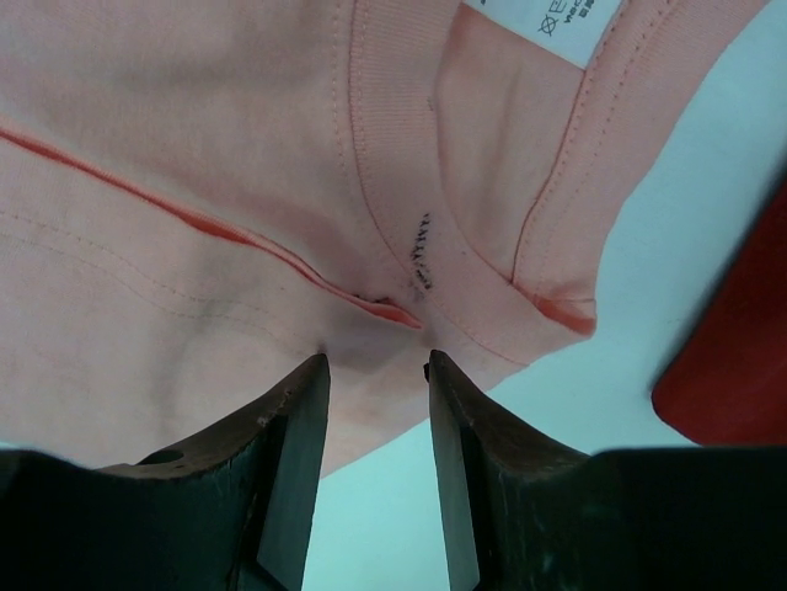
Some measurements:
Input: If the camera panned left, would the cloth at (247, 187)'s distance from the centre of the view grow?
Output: no
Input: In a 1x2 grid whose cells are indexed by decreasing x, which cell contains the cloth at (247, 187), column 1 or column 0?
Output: column 1
